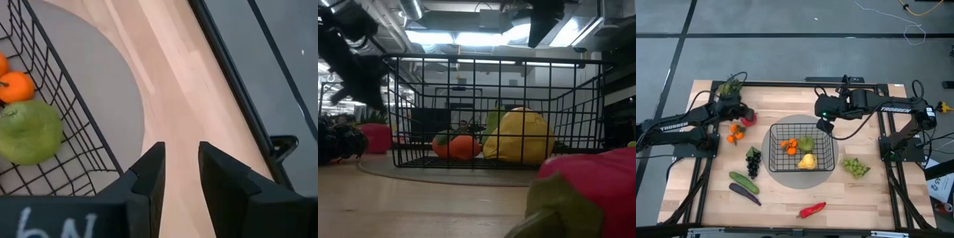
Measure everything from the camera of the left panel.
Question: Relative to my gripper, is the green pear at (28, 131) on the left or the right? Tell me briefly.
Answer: Left for the green pear at (28, 131).

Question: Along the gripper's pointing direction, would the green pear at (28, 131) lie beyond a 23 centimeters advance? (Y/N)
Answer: N

